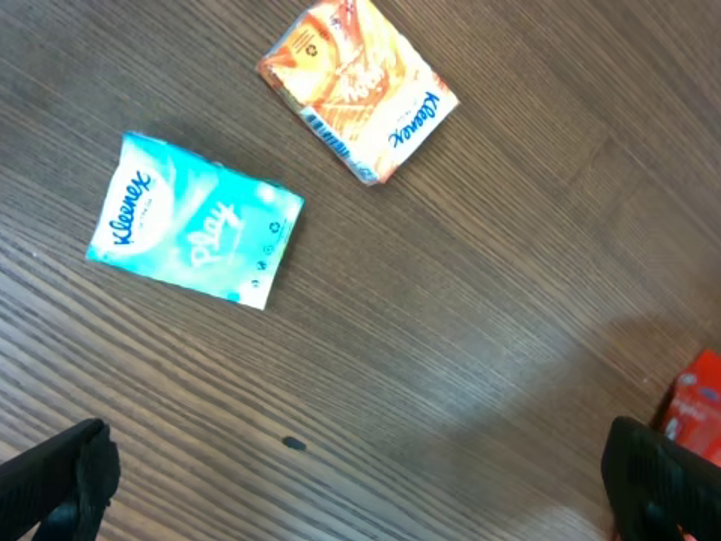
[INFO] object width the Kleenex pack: 6.9 cm.
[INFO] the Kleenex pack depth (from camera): 19.1 cm.
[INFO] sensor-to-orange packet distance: 20.2 cm.
